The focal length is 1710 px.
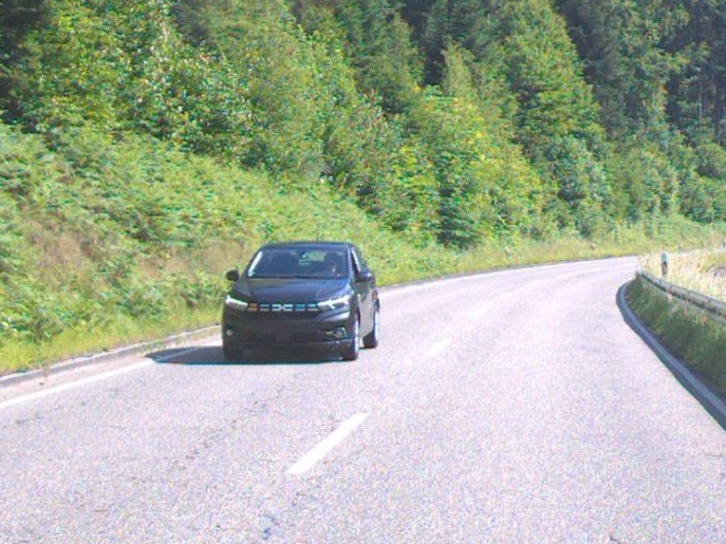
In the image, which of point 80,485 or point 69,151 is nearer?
point 80,485

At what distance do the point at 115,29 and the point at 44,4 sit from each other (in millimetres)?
6636

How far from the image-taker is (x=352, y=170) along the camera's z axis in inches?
2653

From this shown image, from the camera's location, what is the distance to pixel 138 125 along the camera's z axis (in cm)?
3762

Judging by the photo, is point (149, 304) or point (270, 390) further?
point (149, 304)

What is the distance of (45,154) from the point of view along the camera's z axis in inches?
1080

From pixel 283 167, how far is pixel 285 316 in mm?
31981

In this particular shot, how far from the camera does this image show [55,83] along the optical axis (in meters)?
33.9

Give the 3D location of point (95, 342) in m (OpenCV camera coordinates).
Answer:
(-3.34, 0.85, 21.98)

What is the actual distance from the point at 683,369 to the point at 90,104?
1702cm

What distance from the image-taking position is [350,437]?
1375cm

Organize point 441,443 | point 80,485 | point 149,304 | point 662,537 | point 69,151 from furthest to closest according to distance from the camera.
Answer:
1. point 69,151
2. point 149,304
3. point 441,443
4. point 80,485
5. point 662,537

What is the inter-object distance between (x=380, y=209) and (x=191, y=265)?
39778mm

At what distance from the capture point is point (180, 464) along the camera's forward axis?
12.2m

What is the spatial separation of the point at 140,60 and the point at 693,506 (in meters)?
28.9

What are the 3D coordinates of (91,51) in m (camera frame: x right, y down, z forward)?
(-5.55, -4.33, 35.73)

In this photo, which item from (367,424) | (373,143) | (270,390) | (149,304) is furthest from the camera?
(373,143)

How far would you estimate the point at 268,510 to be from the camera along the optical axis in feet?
32.6

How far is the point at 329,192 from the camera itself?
63.1m

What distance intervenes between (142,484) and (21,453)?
1.97 metres

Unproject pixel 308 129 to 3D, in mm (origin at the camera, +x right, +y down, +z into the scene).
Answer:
(-1832, -4570, 57664)

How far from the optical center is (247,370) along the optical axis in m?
21.1

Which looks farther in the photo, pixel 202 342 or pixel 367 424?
pixel 202 342
